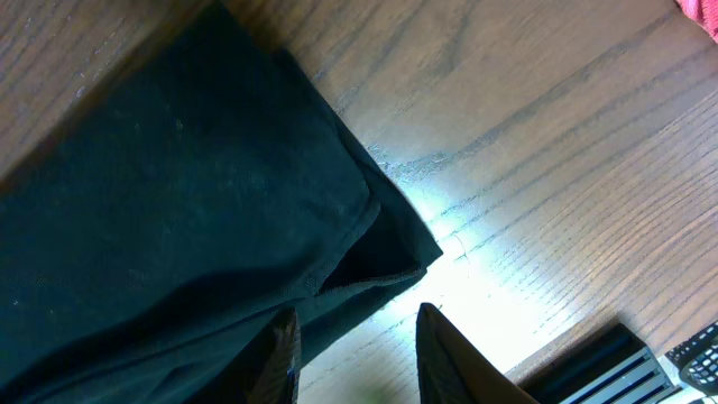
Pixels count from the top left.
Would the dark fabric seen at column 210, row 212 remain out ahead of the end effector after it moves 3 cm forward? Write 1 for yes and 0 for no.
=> 1
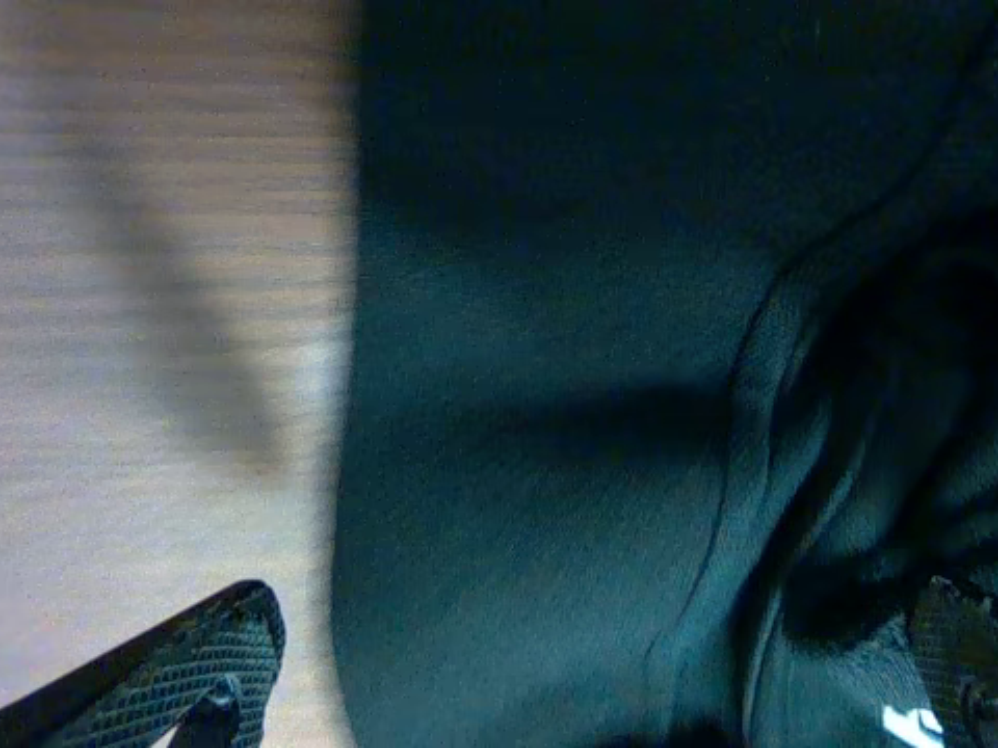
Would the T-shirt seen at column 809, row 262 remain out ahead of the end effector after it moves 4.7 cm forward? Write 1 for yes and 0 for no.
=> 0
